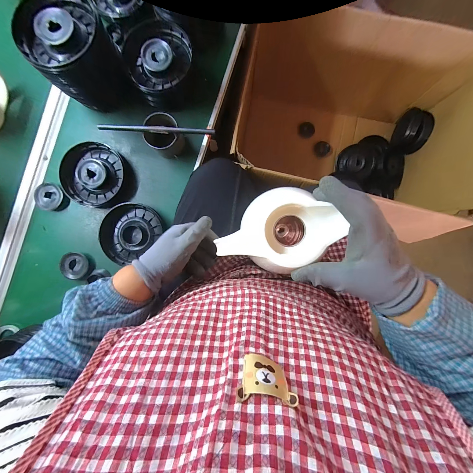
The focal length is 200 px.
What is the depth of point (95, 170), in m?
0.433
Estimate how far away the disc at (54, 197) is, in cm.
45.2
